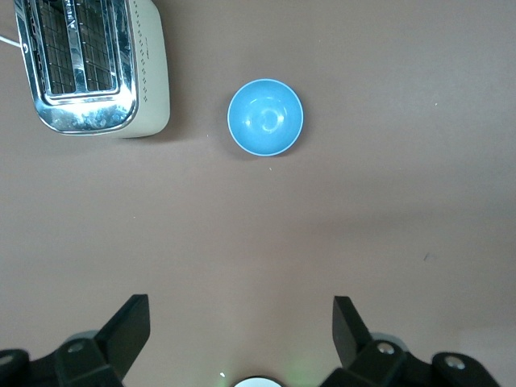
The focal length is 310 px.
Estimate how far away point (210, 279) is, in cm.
66.6
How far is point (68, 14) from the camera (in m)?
0.422
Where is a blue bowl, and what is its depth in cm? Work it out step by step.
Position in the image: (266, 109)
Opposite edges: (265, 79), (265, 156)
Apparent span = 156 − 79 = 77 px
Physical span ≈ 13.9 cm
Depth = focal length × physical span / apparent span = 310 × 13.9 / 77 = 56.0 cm
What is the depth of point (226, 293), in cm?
67.1
